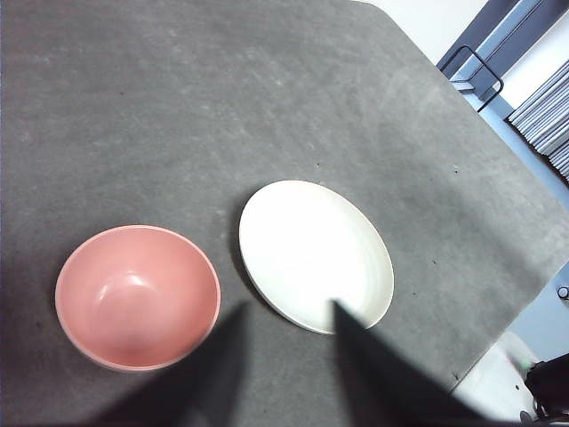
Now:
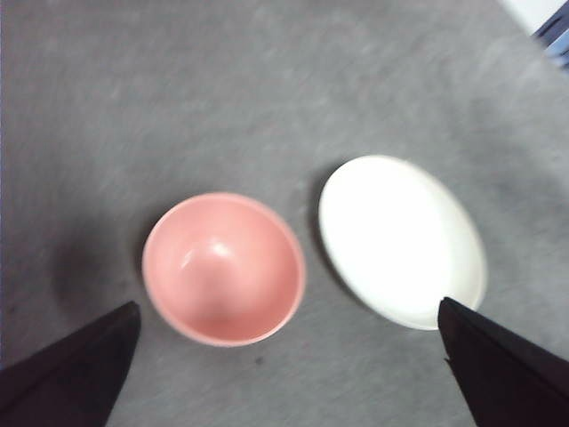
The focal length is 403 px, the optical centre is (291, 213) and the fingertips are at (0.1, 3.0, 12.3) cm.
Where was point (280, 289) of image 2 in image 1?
[200, 311]
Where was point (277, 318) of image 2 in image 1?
[197, 338]
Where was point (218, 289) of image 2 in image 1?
[136, 319]
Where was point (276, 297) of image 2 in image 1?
[197, 319]
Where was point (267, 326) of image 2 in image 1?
[187, 347]
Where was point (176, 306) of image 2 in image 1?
[92, 340]
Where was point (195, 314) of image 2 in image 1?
[112, 346]
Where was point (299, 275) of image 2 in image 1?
[219, 296]
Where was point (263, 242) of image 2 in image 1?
[182, 268]
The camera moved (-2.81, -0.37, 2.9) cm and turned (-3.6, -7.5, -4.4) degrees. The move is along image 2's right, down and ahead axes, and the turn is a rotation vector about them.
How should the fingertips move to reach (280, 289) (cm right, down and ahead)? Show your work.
In image 1: (200, 311)
Lens distortion: small
Without the rotation = (200, 311) rotated by (3.6, 7.5, 4.4) degrees = (249, 278)
Parallax in x = 249 - 280 = -31 px
Pixels from centre = 249 - 291 = -42 px
Depth = (focal length * move right - pixels from centre * move ahead) / parallax = (403 * (-2.81) - (-42) * 2.9) / (-31) = (-1132.43 - (-121.8)) / (-31) = -1010.63 / (-31) = 32.6 cm
Right of the camera = (x - centre x) * depth / focal length = (280 - 291) * 32.6 / 403 = -0.9 cm
Down from the camera = (y - centre y) * depth / focal length = (289 - 213) * 32.6 / 403 = 6.1 cm
From the fingertips = (right, down, depth) - fingertips = (-0.9, 6.1, 32.6) - (0.1, 3.0, 12.3) = (-1.0, 3.1, 20.3) cm
Is that point where the fingertips would close? no
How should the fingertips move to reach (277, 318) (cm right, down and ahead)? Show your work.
In image 1: (197, 338)
Lens distortion: small
Without the rotation = (197, 338) rotated by (3.6, 7.5, 4.4) degrees = (244, 303)
Parallax in x = 244 - 277 = -33 px
Pixels from centre = 244 - 291 = -47 px
Depth = (focal length * move right - pixels from centre * move ahead) / parallax = (403 * (-2.81) - (-47) * 2.9) / (-33) = (-1132.43 - (-136.3)) / (-33) = -996.13 / (-33) = 30.2 cm
Right of the camera = (x - centre x) * depth / focal length = (277 - 291) * 30.2 / 403 = -1.0 cm
Down from the camera = (y - centre y) * depth / focal length = (318 - 213) * 30.2 / 403 = 7.9 cm
From the fingertips = (right, down, depth) - fingertips = (-1.0, 7.9, 30.2) - (0.1, 3.0, 12.3) = (-1.1, 4.9, 17.9) cm
Is that point where the fingertips would close? no
